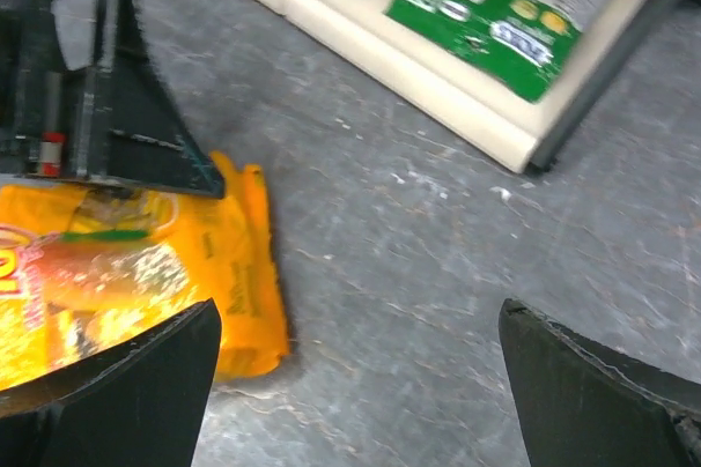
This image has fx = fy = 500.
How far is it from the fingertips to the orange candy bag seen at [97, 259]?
About 0.172 m from the orange candy bag seen at [97, 259].
